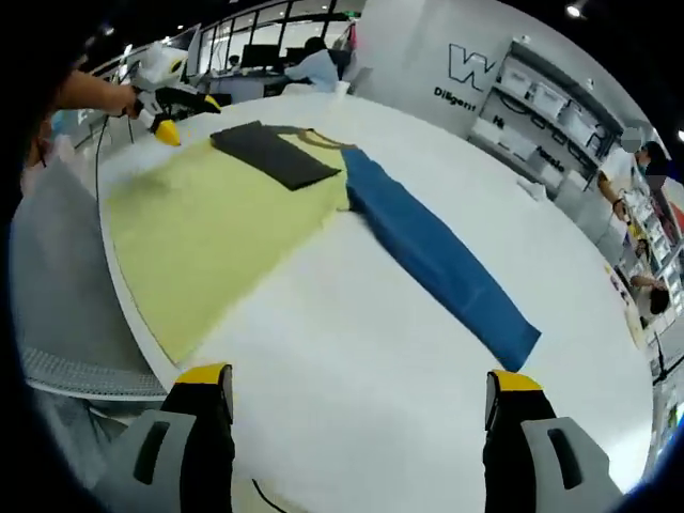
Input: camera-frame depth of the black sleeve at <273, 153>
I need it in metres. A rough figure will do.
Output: approx. 0.34 m
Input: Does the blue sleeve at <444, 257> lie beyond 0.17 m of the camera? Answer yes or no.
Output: yes
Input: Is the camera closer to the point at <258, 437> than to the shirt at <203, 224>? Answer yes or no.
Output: yes
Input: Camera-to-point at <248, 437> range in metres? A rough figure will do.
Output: approx. 0.11 m
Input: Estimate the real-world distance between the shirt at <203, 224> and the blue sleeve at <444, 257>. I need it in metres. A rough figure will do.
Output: approx. 0.29 m
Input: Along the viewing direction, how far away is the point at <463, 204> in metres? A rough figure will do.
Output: approx. 0.37 m
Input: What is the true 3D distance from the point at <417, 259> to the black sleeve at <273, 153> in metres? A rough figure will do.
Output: approx. 0.29 m
